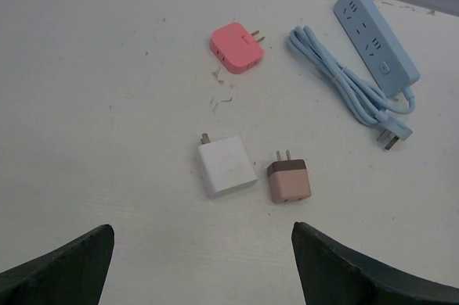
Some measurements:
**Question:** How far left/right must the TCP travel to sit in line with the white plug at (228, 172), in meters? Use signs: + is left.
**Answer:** -0.018

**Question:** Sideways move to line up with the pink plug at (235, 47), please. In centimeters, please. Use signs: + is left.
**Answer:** -3.0

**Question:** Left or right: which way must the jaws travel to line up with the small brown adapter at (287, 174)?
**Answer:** right

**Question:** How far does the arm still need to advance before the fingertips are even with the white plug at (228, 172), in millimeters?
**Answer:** 140

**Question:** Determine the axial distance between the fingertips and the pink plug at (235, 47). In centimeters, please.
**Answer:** 31.6

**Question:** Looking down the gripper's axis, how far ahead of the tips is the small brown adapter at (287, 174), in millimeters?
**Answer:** 149

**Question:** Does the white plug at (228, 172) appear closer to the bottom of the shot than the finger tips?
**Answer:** no

